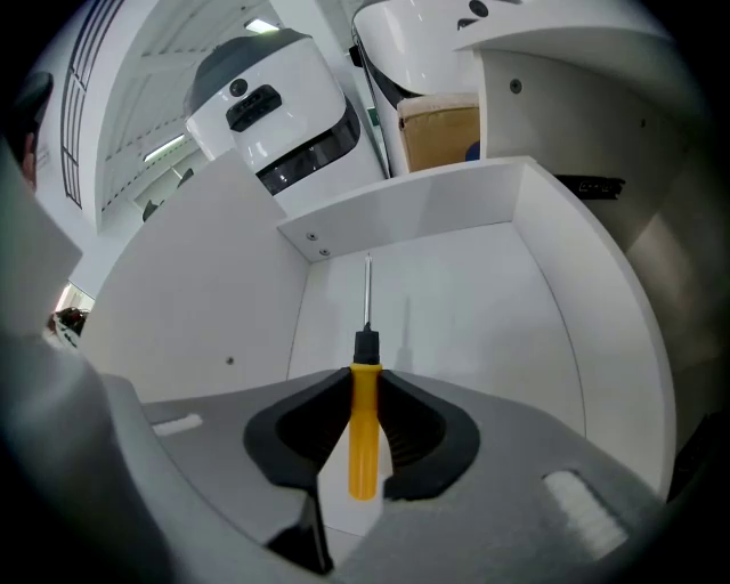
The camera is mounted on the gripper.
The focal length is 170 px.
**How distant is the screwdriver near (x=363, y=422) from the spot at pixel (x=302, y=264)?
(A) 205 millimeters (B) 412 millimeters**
(A) 205 millimeters

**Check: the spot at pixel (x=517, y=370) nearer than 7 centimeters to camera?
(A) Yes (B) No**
(B) No

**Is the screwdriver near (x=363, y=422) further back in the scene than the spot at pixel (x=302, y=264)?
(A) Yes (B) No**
(B) No

